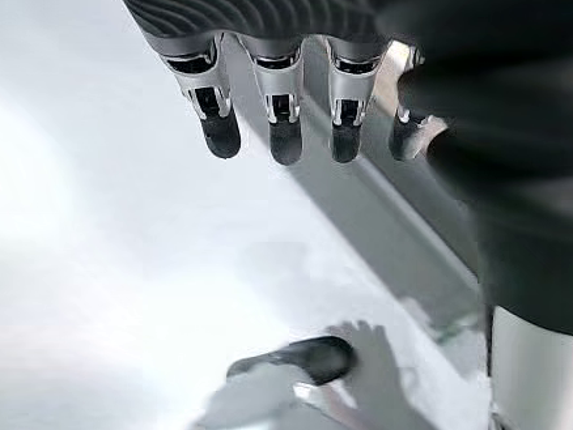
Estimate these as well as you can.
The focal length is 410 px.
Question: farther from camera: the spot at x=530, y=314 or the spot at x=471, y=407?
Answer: The spot at x=471, y=407.

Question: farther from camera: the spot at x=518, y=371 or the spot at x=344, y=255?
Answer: The spot at x=344, y=255.

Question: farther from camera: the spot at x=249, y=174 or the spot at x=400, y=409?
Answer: The spot at x=249, y=174.

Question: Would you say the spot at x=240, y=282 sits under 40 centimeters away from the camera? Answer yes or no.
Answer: No.

